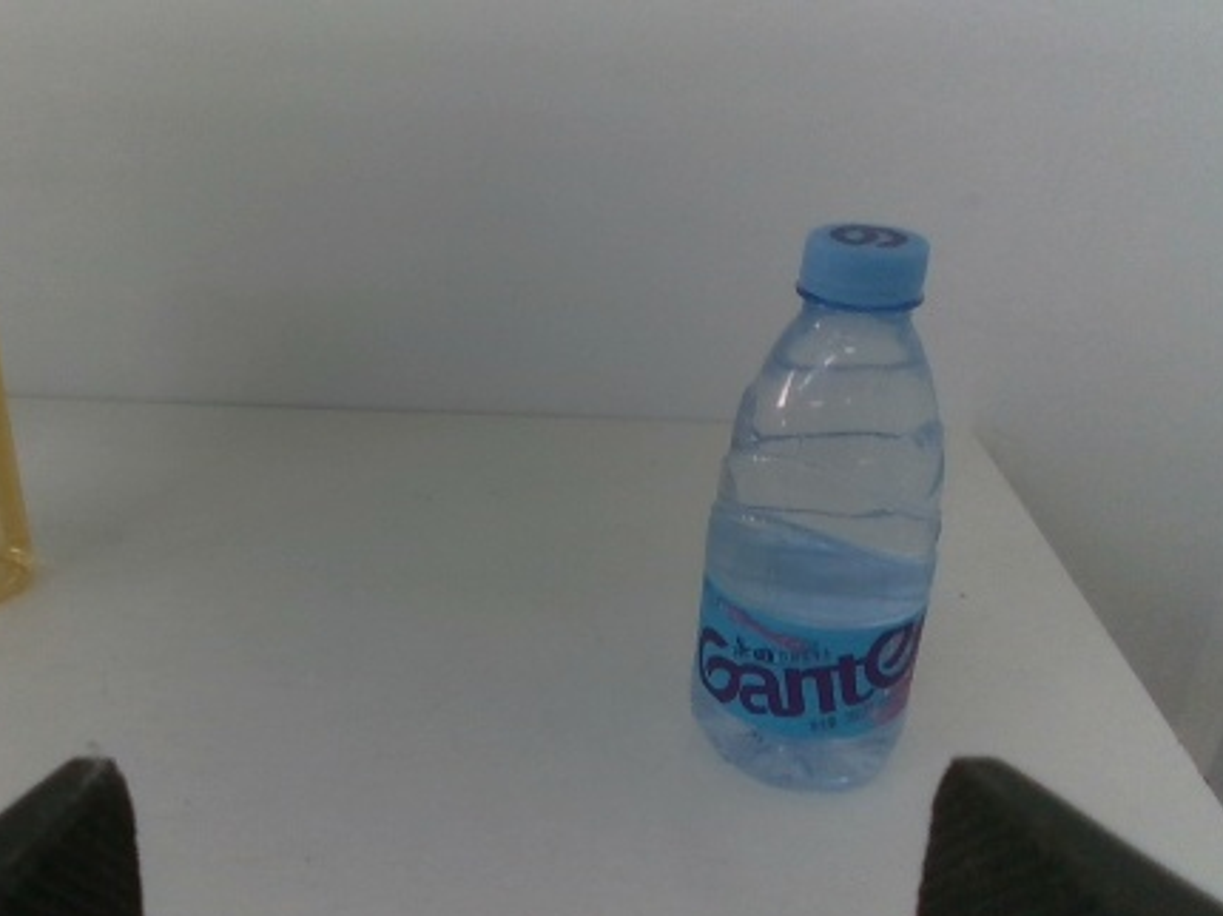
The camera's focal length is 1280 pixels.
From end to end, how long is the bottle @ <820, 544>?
161 millimeters.
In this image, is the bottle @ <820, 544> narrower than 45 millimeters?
No.
